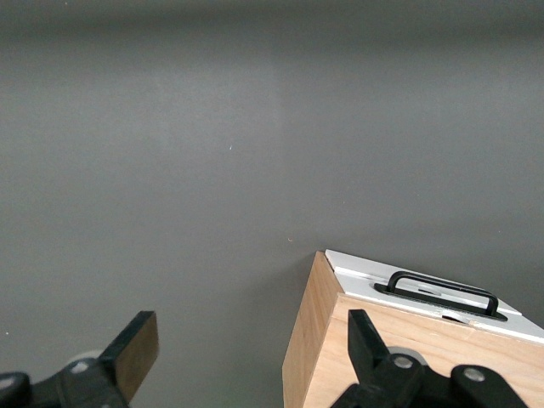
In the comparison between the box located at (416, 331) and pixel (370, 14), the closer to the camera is the box located at (416, 331).
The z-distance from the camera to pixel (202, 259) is 63.3 cm.
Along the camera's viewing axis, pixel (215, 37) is 57.5 cm out.
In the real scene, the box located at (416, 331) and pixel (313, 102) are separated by 40.6 cm, point to point.
